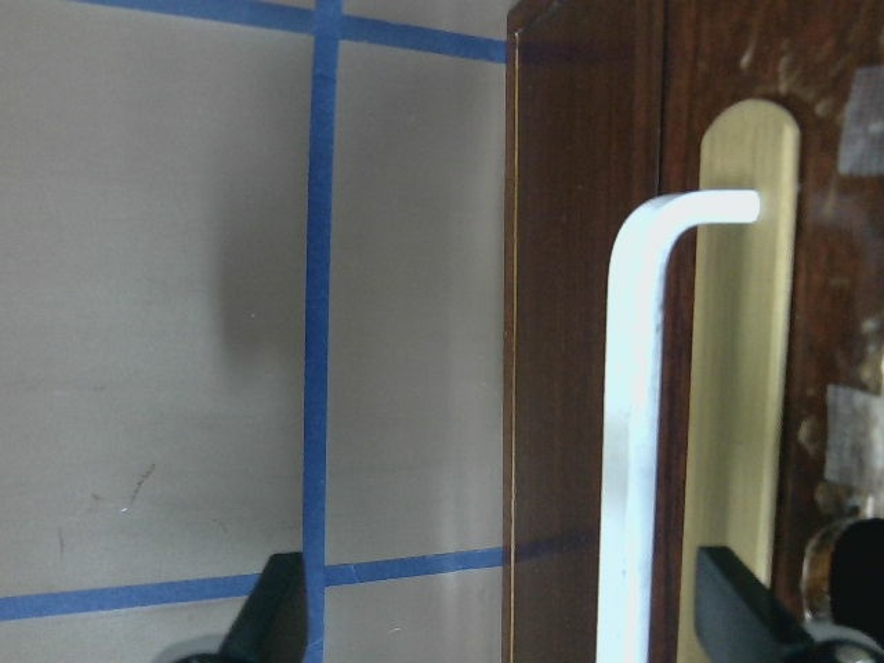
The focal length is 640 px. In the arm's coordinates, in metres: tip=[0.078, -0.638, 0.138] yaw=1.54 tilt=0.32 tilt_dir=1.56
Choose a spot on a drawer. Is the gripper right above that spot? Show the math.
Drawer: at (829, 249)
Where the gripper would land: (379, 430)
Gap right in the picture ≈ 0.057 m
Gap up in the picture ≈ 0.077 m
Picture right, in the arm's axes = (cos(yaw), sin(yaw)) = (cos(1.54), sin(1.54)) = (0.031, 1.000)
Picture up, in the arm's axes = (-sin(yaw), cos(yaw)) = (-1.000, 0.031)
Move = gap right × picture right + gap up × picture up = 0.057 × (0.031, 1.000) + 0.077 × (-1.000, 0.031) = (-0.075, 0.059) m
New position = tip + move = (0.078, -0.638) + (-0.075, 0.059) = (0.003, -0.579) m
Length of the move = √((-0.075)² + 0.059²) = 0.095 m
Lined up (within 0.02 m)? 0.095 ≥ 0.02, so no
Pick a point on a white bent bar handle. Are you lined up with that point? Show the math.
White bent bar handle: at (631, 416)
Where the gripper would land: (379, 430)
Gap right in the picture ≈ 0.027 m
Gap up in the picture ≈ 0.039 m
Picture right, in the arm's axes = (cos(yaw), sin(yaw)) = (cos(1.54), sin(1.54)) = (0.031, 1.000)
Picture up, in the arm's axes = (-sin(yaw), cos(yaw)) = (-1.000, 0.031)
Move = gap right × picture right + gap up × picture up = 0.027 × (0.031, 1.000) + 0.039 × (-1.000, 0.031) = (-0.038, 0.028) m
New position = tip + move = (0.078, -0.638) + (-0.038, 0.028) = (0.040, -0.610) m
Length of the move = √((-0.038)² + 0.028²) = 0.047 m
Lined up (within 0.02 m)? 0.047 ≥ 0.02, so no
